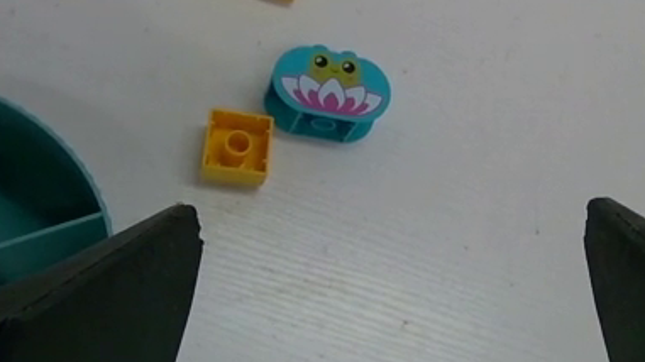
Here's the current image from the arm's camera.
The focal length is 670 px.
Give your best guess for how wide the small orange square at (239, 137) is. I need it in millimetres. About 31 mm across.
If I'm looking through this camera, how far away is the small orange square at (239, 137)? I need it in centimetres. About 33.6 cm from the camera.
